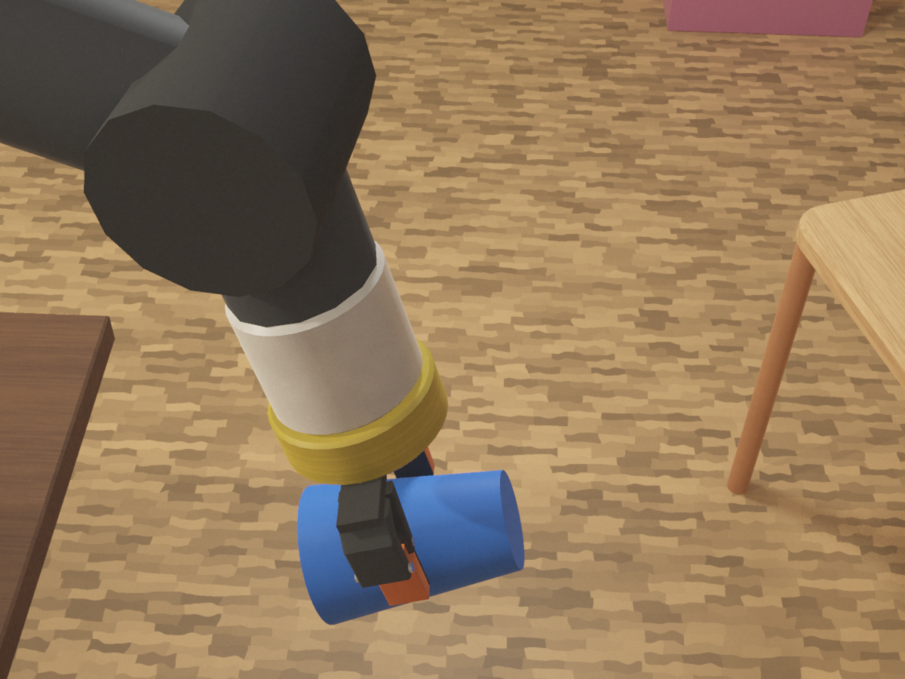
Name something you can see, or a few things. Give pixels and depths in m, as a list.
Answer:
- cup (444,529): 0.576 m

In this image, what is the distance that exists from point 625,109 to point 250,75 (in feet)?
6.21

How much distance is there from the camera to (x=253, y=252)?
446 millimetres

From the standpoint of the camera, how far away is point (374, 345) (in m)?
0.50

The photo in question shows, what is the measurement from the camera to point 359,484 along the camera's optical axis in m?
0.53

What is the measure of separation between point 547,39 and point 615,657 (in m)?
1.36

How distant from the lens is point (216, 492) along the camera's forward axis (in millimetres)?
1619

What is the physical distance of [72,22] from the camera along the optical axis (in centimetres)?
43.0

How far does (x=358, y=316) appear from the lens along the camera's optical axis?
49.0 cm

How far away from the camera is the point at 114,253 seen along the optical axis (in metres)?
1.95

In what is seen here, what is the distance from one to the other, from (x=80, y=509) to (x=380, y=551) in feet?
3.85

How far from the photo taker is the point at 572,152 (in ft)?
7.06

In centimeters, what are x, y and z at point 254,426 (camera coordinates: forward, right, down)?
(170.0, -27.4, 12.1)

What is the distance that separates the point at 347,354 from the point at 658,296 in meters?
1.45

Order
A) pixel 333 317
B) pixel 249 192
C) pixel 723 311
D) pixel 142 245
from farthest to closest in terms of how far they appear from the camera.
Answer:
pixel 723 311 > pixel 333 317 > pixel 142 245 > pixel 249 192

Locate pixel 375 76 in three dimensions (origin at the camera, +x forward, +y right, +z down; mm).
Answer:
(493, -31, -106)

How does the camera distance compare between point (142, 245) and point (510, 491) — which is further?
point (510, 491)

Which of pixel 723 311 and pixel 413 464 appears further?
pixel 723 311
